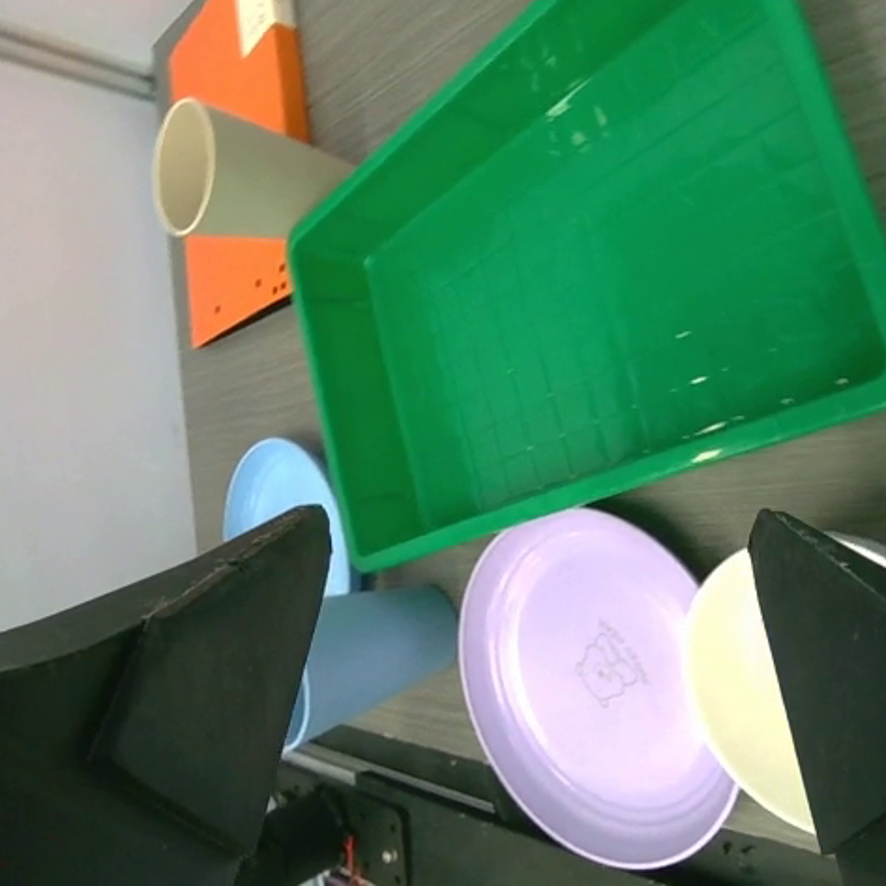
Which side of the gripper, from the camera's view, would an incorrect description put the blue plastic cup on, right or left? right
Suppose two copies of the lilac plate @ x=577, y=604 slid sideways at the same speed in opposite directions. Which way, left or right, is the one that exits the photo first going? right
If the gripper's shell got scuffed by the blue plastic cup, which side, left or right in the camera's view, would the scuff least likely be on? right
